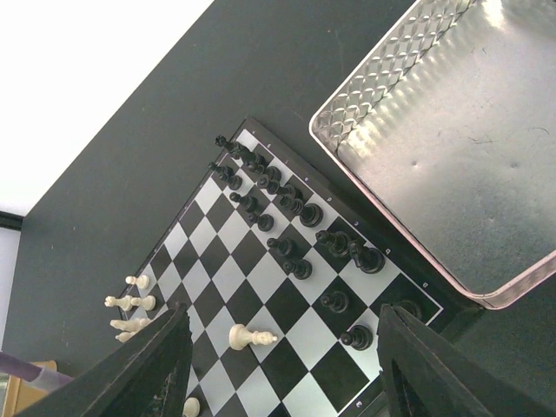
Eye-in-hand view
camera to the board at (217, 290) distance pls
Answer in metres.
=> 0.313
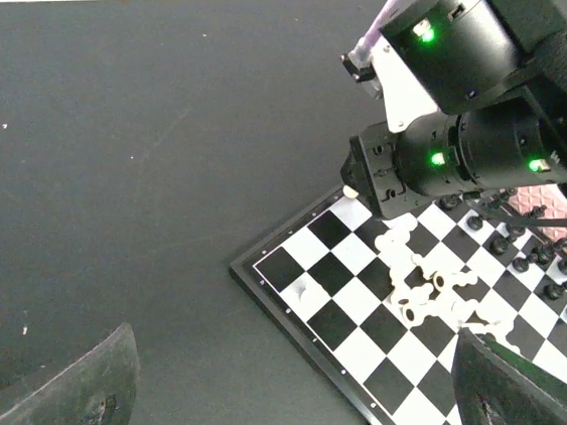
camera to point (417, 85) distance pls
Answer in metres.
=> 0.271
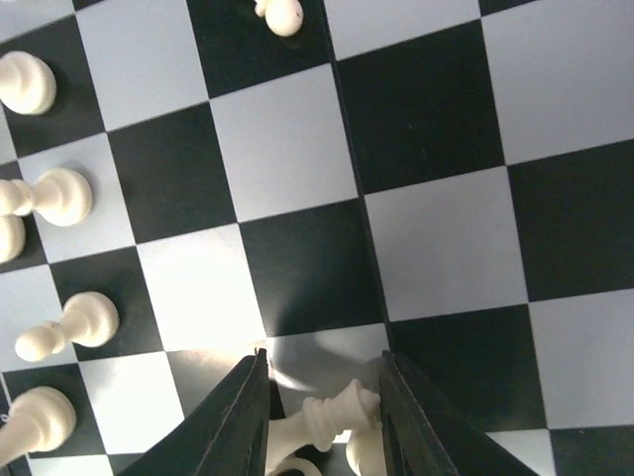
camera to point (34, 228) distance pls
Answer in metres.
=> 0.114
